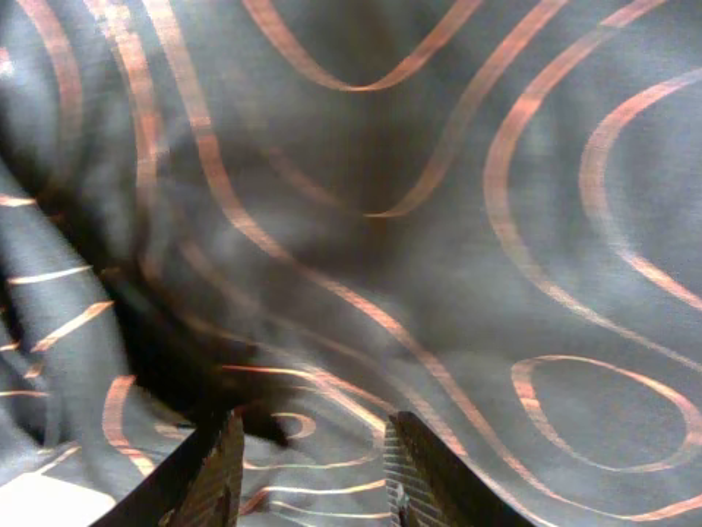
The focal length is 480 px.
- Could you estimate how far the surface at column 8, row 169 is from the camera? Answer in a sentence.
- It's about 0.100 m away.
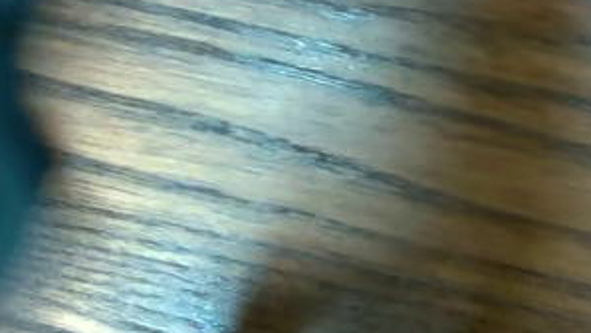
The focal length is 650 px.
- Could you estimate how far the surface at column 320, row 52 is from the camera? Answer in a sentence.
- It's about 0.079 m away.
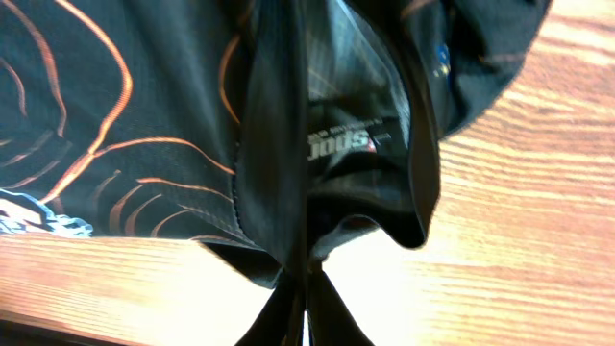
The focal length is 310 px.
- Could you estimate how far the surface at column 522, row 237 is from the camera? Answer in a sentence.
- It's about 0.156 m away.
